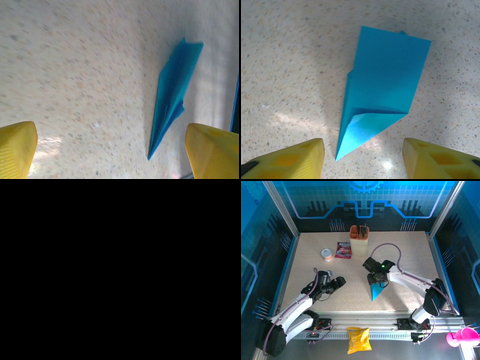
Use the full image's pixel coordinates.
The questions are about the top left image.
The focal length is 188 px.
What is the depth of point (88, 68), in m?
0.195
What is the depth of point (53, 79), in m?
0.168
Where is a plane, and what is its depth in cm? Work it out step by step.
Location: (172, 92)
Edges: (152, 155), (187, 41)
Size in the image = √((187 - 152)² + (155 - 41)²) = 119 px
Physical size ≈ 19.9 cm
Depth = focal length · physical size / size in the image = 188 · 19.9 / 119 = 31.4 cm
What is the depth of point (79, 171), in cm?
20.0
